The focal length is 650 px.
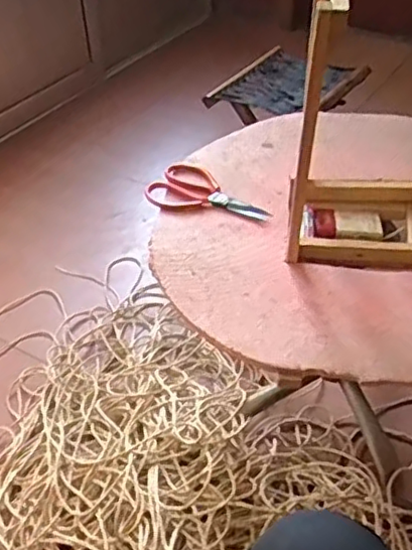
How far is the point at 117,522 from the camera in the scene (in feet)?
2.957

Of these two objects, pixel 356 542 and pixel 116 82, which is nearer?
pixel 356 542

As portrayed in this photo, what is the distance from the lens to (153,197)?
943 mm

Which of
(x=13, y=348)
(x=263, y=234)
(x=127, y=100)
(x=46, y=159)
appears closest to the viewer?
(x=263, y=234)

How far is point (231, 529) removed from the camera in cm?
90.3

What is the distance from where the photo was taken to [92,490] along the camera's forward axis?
0.952 meters

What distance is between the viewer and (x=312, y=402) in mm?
1139

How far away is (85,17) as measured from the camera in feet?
6.189

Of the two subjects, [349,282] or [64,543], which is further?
[64,543]

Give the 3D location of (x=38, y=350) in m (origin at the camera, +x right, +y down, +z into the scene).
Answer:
(-0.319, 0.143, 1.249)

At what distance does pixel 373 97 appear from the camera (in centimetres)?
150.7

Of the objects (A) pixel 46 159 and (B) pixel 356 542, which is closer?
(B) pixel 356 542

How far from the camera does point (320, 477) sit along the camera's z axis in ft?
3.165

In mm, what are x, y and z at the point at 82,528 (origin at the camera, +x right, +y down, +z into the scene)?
(-172, 351, 909)

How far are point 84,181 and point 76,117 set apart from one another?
33.4 cm

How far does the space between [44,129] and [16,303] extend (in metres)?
0.716

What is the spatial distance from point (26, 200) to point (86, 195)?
145mm

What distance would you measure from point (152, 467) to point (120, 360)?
0.974ft

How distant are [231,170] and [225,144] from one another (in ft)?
0.325

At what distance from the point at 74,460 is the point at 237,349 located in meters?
0.401

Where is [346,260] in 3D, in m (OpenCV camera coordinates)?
(0.182, -0.019, 0.848)

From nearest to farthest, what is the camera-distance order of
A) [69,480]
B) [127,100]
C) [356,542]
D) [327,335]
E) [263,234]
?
[356,542]
[327,335]
[263,234]
[69,480]
[127,100]

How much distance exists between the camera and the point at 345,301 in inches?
30.89
